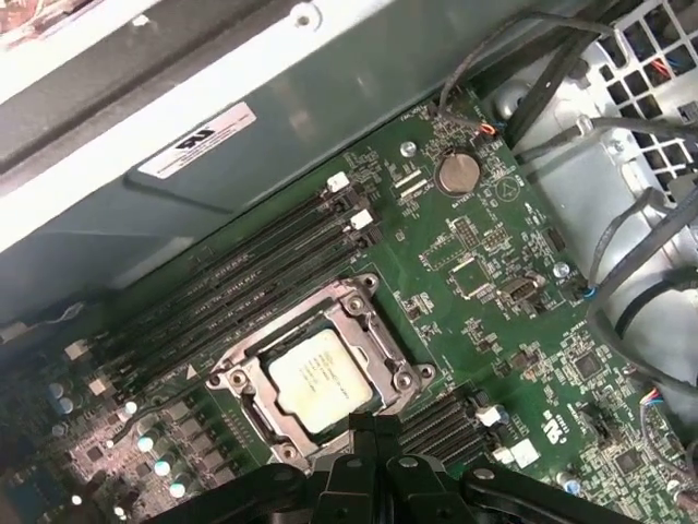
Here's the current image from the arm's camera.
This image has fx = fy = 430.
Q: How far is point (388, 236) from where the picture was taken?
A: 22.4 centimeters
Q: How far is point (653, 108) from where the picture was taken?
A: 20.9 centimeters
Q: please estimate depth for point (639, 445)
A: 23.5 centimeters
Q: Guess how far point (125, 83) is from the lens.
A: 6.9 centimeters
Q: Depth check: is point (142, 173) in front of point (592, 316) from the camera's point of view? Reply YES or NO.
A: YES
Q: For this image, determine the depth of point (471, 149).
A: 22.3 centimeters
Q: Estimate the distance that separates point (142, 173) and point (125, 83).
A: 4.1 centimeters
